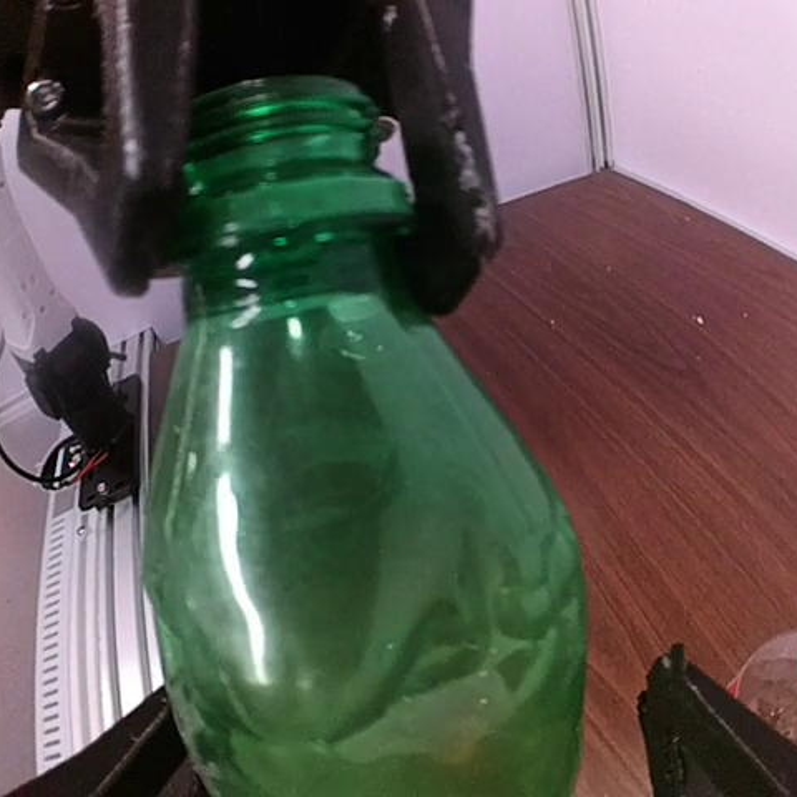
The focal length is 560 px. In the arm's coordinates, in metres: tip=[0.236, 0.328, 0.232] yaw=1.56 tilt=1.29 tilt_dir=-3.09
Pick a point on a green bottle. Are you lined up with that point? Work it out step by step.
Green bottle: pixel (364, 580)
Where the gripper would land if it went straight down: (435, 696)
Gap right in the image ≈ 0.005 m, after correcting for the viewing angle (in raw pixels, the point is left of the landing spot)
Gap up in the image ≈ -0.009 m, after correcting for the viewing angle (in raw pixels, the point is above the landing spot)
Image right, in the arm's axes = (cos(yaw), sin(yaw)) = (cos(1.56), sin(1.56)) = (0.011, 1.000)
Image up, in the arm's axes = (-sin(yaw), cos(yaw)) = (-1.000, 0.011)
Move = gap right · image right + gap up · image up = 0.005 · (0.011, 1.000) + (-0.009) · (-1.000, 0.011) = (0.009, 0.005) m
Goal = tip + move = (0.236, 0.328) + (0.009, 0.005) = (0.245, 0.333) m
Distance to move = √(0.009² + 0.005²) = 0.010 m
Lined up (within 0.02 m)? 0.010 < 0.02, so yes
